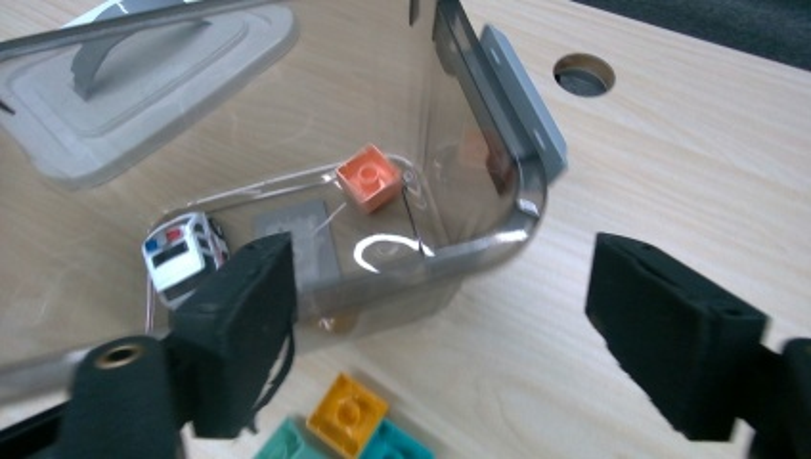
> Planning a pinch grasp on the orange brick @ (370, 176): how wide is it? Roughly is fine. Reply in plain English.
Measured across, the orange brick @ (370, 176) comes to 4 cm.
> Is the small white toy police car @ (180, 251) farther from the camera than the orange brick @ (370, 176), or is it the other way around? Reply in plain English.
Ranking the small white toy police car @ (180, 251) and the orange brick @ (370, 176) by depth, the farther comes out as the orange brick.
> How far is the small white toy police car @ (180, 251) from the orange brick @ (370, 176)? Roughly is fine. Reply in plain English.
Straight-line distance, the small white toy police car @ (180, 251) to the orange brick @ (370, 176): 12 cm.
